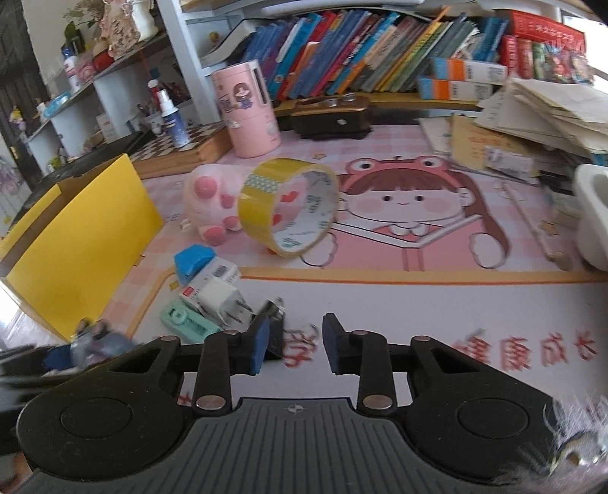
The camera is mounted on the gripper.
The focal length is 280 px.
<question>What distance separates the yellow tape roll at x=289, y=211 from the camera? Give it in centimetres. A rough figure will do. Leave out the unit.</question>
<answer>29</answer>
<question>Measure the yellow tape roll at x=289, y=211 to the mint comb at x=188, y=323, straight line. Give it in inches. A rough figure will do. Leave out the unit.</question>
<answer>6</answer>
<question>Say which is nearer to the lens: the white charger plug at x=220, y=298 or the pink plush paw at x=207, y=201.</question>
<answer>white charger plug</answer>
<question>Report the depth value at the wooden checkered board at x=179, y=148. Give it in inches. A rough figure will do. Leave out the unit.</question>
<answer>19</answer>
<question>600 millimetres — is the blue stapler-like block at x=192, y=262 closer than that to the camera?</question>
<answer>yes</answer>
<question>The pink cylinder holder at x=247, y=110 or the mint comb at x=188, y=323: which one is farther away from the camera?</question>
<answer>pink cylinder holder</answer>
